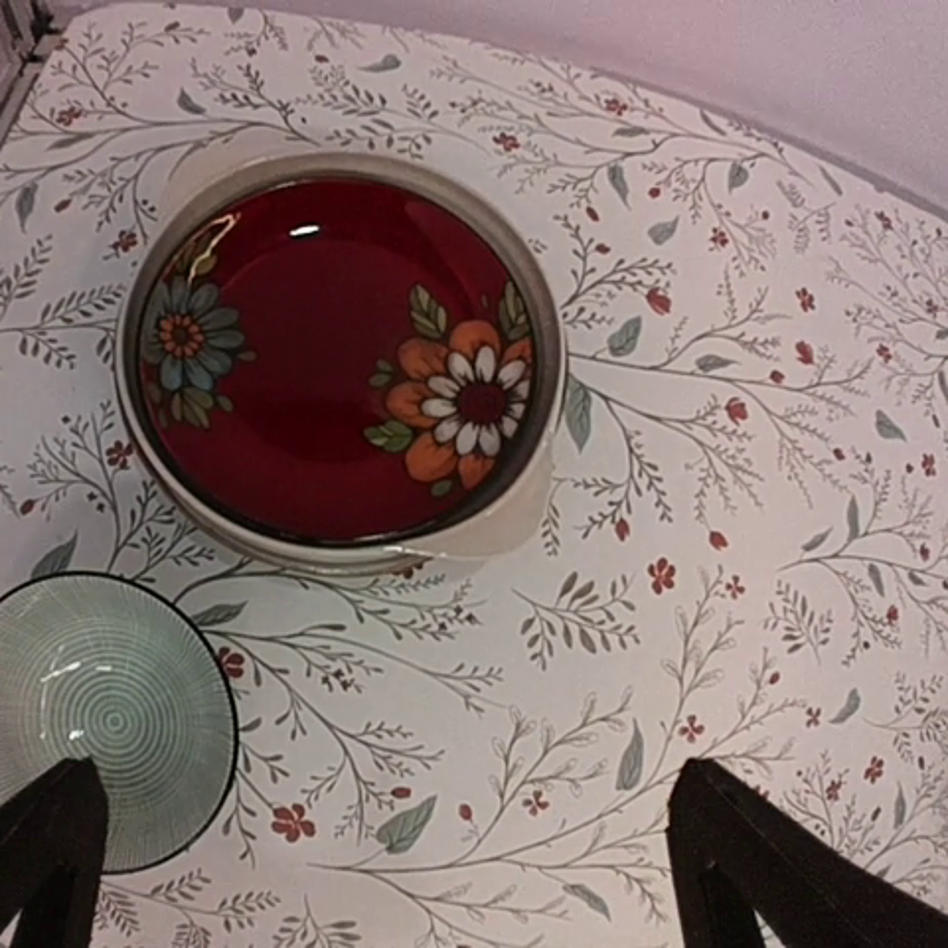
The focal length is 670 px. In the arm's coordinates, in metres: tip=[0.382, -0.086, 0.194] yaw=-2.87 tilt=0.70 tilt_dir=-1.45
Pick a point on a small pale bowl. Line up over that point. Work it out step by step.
Small pale bowl: at (97, 721)
Going straight down, the gripper lands at: (333, 692)
Gap right in the picture ≈ -0.101 m
Gap up in the picture ≈ -0.016 m
Picture right, in the arm's axes = (cos(yaw), sin(yaw)) = (cos(-2.87), sin(-2.87)) = (-0.963, -0.268)
Picture up, in the arm's axes = (-sin(yaw), cos(yaw)) = (0.268, -0.963)
Move = gap right × picture right + gap up × picture up = -0.101 × (-0.963, -0.268) + (-0.016) × (0.268, -0.963) = (0.093, 0.042) m
Goal = tip + move = (0.382, -0.086) + (0.093, 0.042) = (0.475, -0.044) m
Length of the move = √(0.093² + 0.042²) = 0.102 m
Already lined up (within 0.02 m)? 0.102 ≥ 0.02, so no
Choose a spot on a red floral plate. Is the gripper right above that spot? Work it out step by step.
Red floral plate: at (334, 356)
Going straight down, the gripper lands at: (333, 692)
Gap right in the picture ≈ -0.003 m
Gap up in the picture ≈ 0.135 m
Picture right, in the arm's axes = (cos(yaw), sin(yaw)) = (cos(-2.87), sin(-2.87)) = (-0.963, -0.268)
Picture up, in the arm's axes = (-sin(yaw), cos(yaw)) = (0.268, -0.963)
Move = gap right × picture right + gap up × picture up = -0.003 × (-0.963, -0.268) + 0.135 × (0.268, -0.963) = (0.039, -0.129) m
Goal = tip + move = (0.382, -0.086) + (0.039, -0.129) = (0.421, -0.215) m
Length of the move = √(0.039² + (-0.129)²) = 0.135 m
Lined up (within 0.02 m)? 0.135 ≥ 0.02, so no
